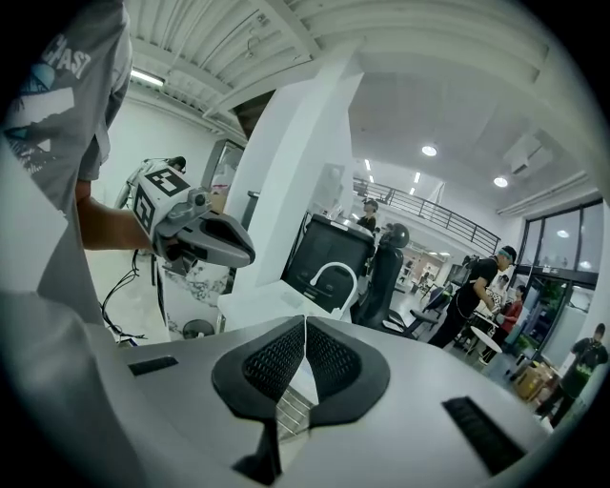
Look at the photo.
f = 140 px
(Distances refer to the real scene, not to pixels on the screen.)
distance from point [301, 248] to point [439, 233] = 614.3 cm.
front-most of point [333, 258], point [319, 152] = Point [319, 152].
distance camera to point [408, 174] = 475.6 cm.
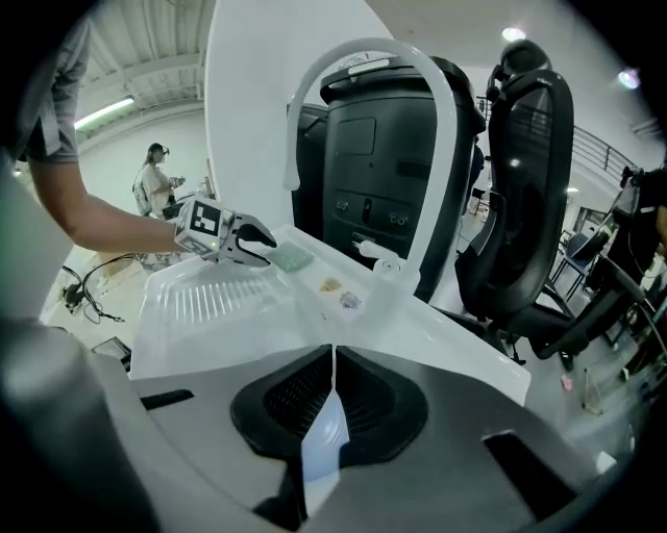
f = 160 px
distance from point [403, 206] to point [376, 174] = 13.5 cm.
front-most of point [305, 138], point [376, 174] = Point [376, 174].
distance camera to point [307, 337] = 33.4 cm.
